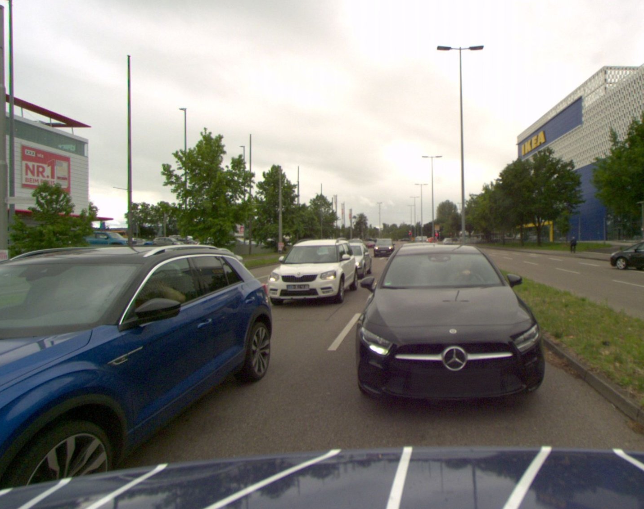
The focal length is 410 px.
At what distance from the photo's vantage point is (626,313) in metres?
7.49

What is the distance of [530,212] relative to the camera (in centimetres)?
5582

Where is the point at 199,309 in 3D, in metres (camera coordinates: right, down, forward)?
(-1.04, 0.49, 4.00)

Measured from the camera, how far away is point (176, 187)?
113ft

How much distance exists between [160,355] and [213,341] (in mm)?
753

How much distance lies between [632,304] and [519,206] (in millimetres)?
58175

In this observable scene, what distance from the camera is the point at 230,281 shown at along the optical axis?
15.6 feet

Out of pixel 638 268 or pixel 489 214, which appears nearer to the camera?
pixel 638 268

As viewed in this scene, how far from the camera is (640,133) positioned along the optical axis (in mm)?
35181

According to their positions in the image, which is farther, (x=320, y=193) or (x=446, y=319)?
(x=320, y=193)

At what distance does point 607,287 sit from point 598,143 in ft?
240

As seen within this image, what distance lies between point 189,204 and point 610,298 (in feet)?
102

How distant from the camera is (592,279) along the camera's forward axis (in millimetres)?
14577

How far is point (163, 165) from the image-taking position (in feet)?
110

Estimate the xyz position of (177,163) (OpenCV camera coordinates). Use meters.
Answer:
(-10.72, -7.11, 34.75)

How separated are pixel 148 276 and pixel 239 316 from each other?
1.13 m

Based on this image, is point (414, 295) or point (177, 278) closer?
point (177, 278)

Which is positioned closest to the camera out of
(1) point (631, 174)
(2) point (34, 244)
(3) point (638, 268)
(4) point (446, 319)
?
(4) point (446, 319)

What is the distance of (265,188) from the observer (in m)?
50.0

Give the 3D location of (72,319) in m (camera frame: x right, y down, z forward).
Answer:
(-2.15, 0.57, 4.26)

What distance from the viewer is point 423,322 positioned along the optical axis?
145 inches

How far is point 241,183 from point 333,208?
40462 millimetres

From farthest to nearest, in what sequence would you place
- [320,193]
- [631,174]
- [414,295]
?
1. [320,193]
2. [631,174]
3. [414,295]
